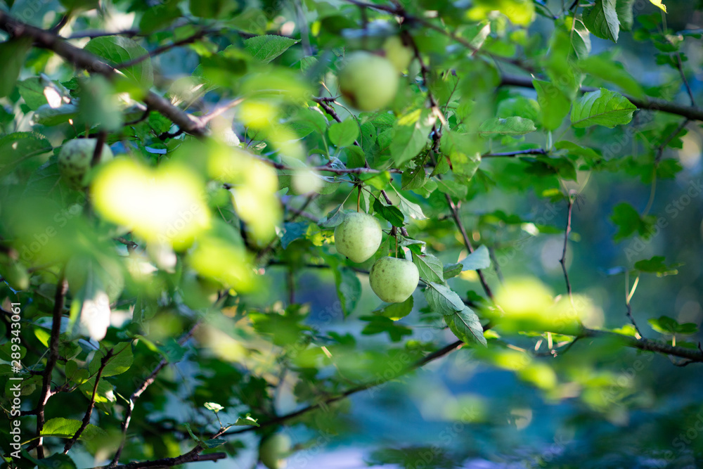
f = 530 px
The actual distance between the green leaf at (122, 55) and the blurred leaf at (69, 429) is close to 37.6 cm.
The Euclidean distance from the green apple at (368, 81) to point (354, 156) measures 12.7 cm.
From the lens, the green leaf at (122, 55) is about 48.8 cm away.
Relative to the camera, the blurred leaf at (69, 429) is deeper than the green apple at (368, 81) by 14.7 cm.
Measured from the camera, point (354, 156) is 51.3 cm away.
